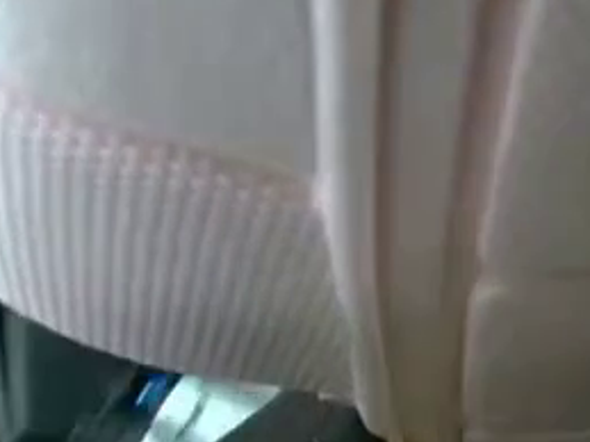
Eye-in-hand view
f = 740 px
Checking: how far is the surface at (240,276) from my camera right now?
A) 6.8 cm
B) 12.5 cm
A) 6.8 cm
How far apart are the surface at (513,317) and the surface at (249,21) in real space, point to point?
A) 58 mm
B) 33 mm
B) 33 mm
